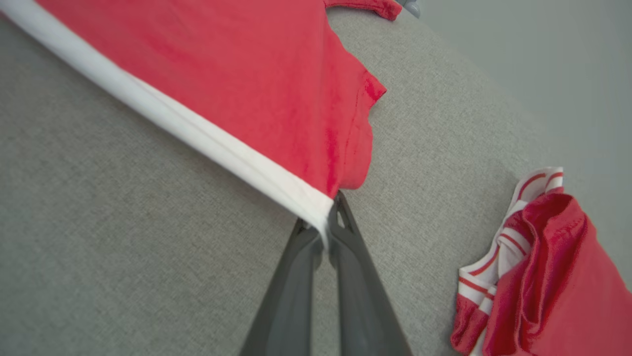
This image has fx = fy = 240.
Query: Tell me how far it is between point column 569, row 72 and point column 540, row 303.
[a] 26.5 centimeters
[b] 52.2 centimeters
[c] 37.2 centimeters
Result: [b]
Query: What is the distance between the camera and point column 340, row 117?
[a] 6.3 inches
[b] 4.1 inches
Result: [a]
